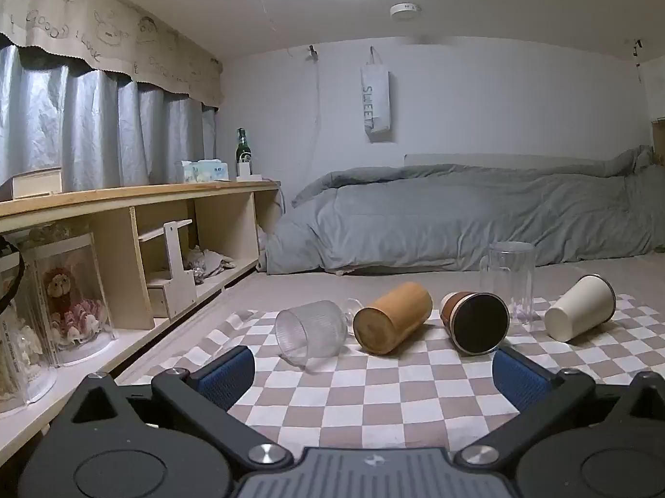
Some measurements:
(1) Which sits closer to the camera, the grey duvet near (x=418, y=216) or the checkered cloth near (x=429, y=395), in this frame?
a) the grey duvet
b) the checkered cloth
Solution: b)
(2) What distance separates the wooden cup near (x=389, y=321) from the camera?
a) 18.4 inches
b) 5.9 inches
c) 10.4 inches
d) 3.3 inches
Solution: a)
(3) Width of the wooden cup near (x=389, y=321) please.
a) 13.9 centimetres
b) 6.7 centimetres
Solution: b)
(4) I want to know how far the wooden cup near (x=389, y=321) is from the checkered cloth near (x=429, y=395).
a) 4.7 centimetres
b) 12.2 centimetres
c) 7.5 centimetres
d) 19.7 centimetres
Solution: b)
